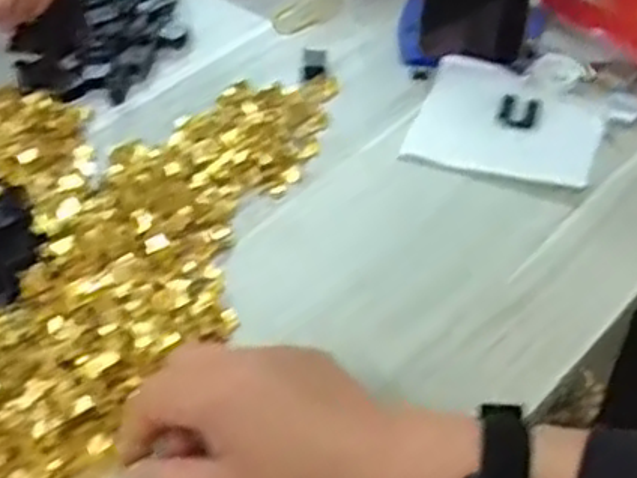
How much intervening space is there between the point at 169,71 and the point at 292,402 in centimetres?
33.0

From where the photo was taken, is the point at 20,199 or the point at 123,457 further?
the point at 20,199

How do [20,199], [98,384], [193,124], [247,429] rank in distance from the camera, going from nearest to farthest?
[247,429] → [98,384] → [20,199] → [193,124]

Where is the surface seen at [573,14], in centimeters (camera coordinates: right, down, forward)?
(18.5, -16.3, 64.6)

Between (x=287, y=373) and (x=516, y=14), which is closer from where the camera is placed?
(x=287, y=373)

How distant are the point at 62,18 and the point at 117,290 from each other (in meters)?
0.262

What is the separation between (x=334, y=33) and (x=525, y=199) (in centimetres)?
20.9

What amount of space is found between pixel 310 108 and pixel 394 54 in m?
0.086

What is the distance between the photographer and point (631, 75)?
0.624m

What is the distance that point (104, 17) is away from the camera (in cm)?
66.5

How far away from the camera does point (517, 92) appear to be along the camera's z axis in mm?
608

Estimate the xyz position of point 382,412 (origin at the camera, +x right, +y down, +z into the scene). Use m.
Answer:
(0.028, 0.075, 0.397)

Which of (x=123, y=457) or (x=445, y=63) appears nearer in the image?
(x=123, y=457)

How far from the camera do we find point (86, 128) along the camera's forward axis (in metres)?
0.612

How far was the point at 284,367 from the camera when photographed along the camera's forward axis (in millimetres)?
420

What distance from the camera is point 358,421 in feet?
1.297

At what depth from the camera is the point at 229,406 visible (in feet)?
1.353

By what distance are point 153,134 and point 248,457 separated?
0.893 ft

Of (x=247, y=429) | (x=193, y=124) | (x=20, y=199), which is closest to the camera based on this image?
(x=247, y=429)

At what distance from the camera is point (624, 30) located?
2.046 ft

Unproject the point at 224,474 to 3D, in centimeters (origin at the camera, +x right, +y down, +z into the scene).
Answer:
(-4.0, 10.1, 40.1)

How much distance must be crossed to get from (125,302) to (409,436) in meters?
0.176

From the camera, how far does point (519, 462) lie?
0.379 meters
